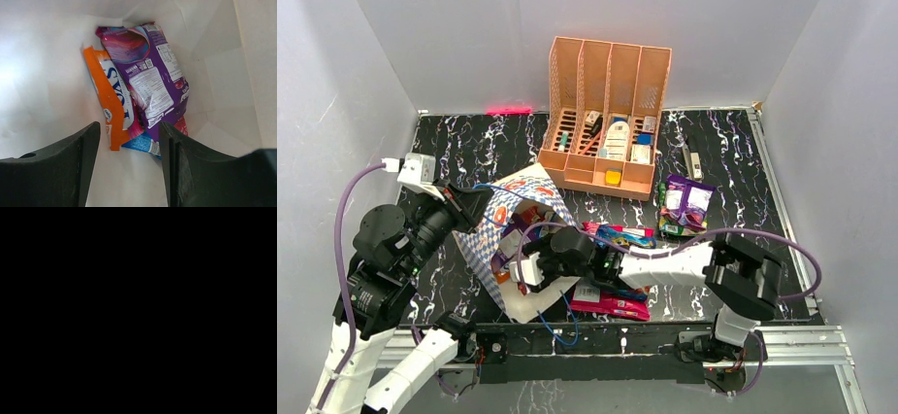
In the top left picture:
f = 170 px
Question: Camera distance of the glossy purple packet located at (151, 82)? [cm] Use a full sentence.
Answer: The glossy purple packet located at (151, 82) appears at a camera distance of 25 centimetres.

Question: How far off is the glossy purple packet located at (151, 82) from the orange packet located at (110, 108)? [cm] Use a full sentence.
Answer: The direct distance between the orange packet located at (110, 108) and the glossy purple packet located at (151, 82) works out to 7 centimetres.

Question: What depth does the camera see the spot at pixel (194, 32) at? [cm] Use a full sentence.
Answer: The spot at pixel (194, 32) is at a depth of 30 centimetres.

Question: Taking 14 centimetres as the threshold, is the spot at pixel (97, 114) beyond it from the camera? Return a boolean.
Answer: True

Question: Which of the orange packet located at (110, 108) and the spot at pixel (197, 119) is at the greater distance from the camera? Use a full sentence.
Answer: Looking at the orange packet located at (110, 108) and the spot at pixel (197, 119), the one further back is the spot at pixel (197, 119).

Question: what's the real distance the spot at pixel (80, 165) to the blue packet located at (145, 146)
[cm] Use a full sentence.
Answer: The distance of the spot at pixel (80, 165) from the blue packet located at (145, 146) is about 17 centimetres.

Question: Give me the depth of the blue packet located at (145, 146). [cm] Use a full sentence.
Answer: The camera is separated from the blue packet located at (145, 146) by 26 centimetres.

